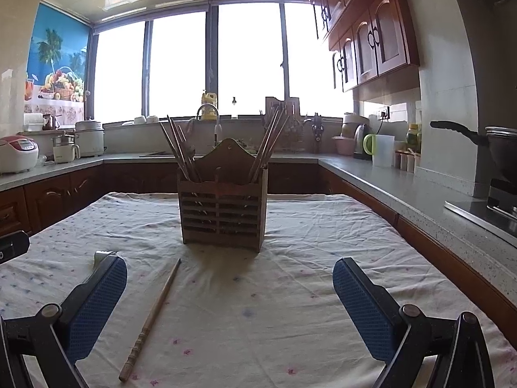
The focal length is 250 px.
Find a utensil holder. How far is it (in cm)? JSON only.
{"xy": [219, 214], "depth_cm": 41.5}
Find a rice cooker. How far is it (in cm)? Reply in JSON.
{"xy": [89, 133], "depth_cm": 178.0}
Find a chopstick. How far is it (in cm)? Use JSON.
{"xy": [127, 368], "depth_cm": 16.5}
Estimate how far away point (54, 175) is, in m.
1.122
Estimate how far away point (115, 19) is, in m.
2.046
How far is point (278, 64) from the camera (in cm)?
201.2
